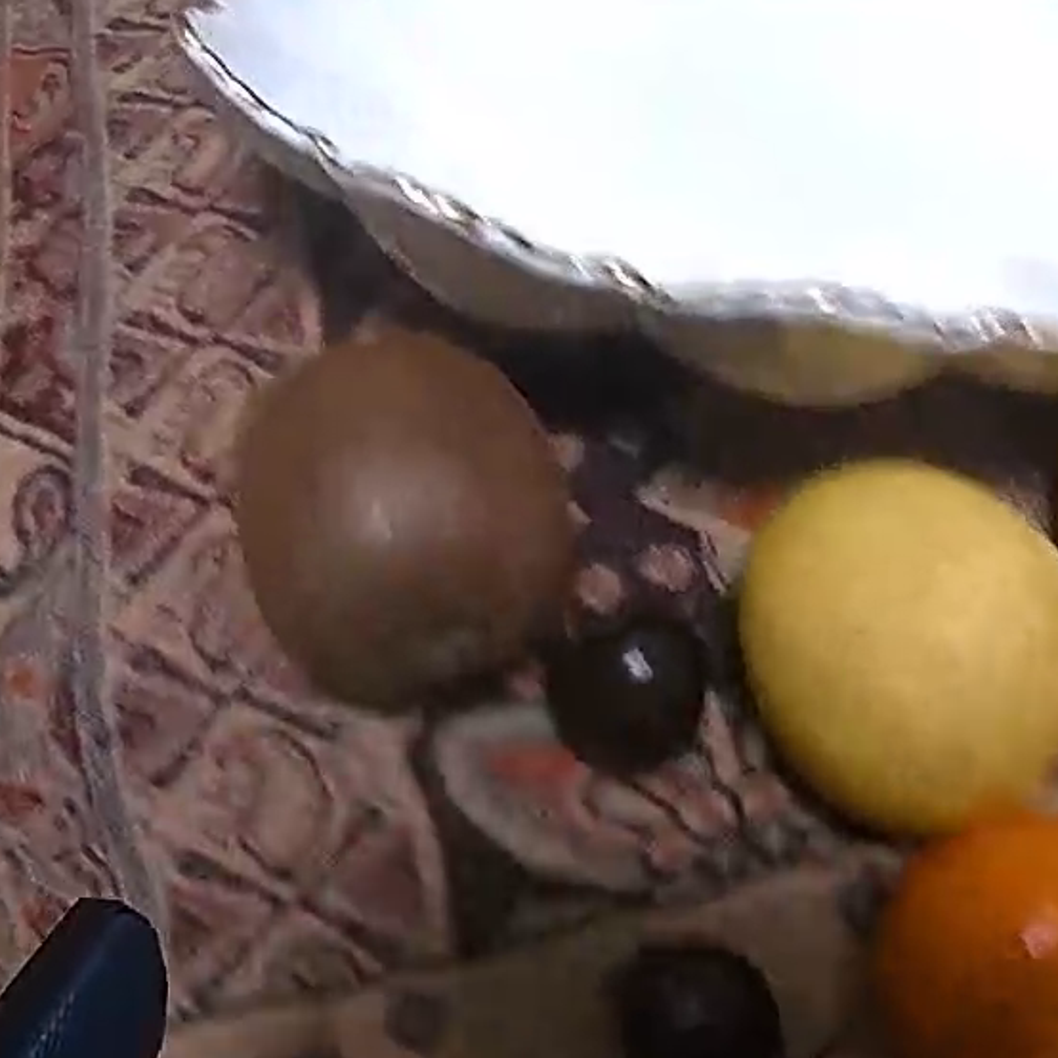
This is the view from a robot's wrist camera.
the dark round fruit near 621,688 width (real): 1.0 inches
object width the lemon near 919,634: 2.3 inches
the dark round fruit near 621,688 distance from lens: 7.4 inches
